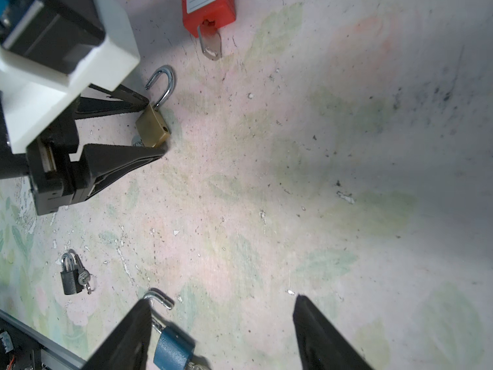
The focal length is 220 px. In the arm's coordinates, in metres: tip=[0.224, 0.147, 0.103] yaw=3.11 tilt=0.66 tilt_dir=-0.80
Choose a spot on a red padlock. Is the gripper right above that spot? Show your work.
Red padlock: at (208, 7)
Where the gripper would land: (274, 247)
Gap right in the picture ~ -0.041 m
Gap up in the picture ~ 0.172 m
Picture right, in the arm's axes = (cos(yaw), sin(yaw)) = (cos(3.11), sin(3.11)) = (-1.000, 0.032)
Picture up, in the arm's axes = (-sin(yaw), cos(yaw)) = (-0.032, -1.000)
Move = gap right * picture right + gap up * picture up = -0.041 * (-1.000, 0.032) + 0.172 * (-0.032, -1.000) = (0.035, -0.173) m
New position = tip + move = (0.224, 0.147) + (0.035, -0.173) = (0.259, -0.026) m
Length of the move = sqrt(0.035**2 + (-0.173)**2) = 0.177 m
Lined up (within 0.02 m)? 0.177 >= 0.02, so no
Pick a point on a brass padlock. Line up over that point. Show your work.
Brass padlock: at (152, 127)
Where the gripper would land: (274, 247)
Gap right in the picture ~ -0.114 m
Gap up in the picture ~ 0.096 m
Picture right, in the arm's axes = (cos(yaw), sin(yaw)) = (cos(3.11), sin(3.11)) = (-1.000, 0.032)
Picture up, in the arm's axes = (-sin(yaw), cos(yaw)) = (-0.032, -1.000)
Move = gap right * picture right + gap up * picture up = -0.114 * (-1.000, 0.032) + 0.096 * (-0.032, -1.000) = (0.111, -0.100) m
New position = tip + move = (0.224, 0.147) + (0.111, -0.100) = (0.335, 0.047) m
Length of the move = sqrt(0.111**2 + (-0.100)**2) = 0.149 m
Lined up already (within 0.02 m)? 0.149 >= 0.02, so no
